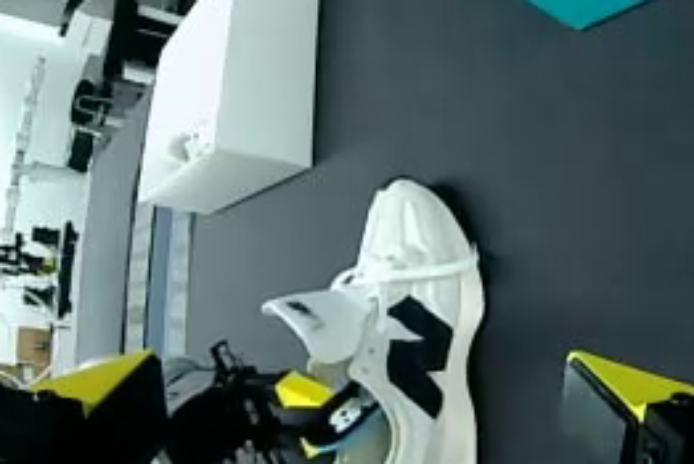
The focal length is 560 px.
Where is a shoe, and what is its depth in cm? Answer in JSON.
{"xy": [393, 327], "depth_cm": 42.8}
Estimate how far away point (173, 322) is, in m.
1.11
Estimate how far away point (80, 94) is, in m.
3.42
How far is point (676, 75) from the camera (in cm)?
34.6
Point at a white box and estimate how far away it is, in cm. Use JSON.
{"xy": [234, 75], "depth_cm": 68.5}
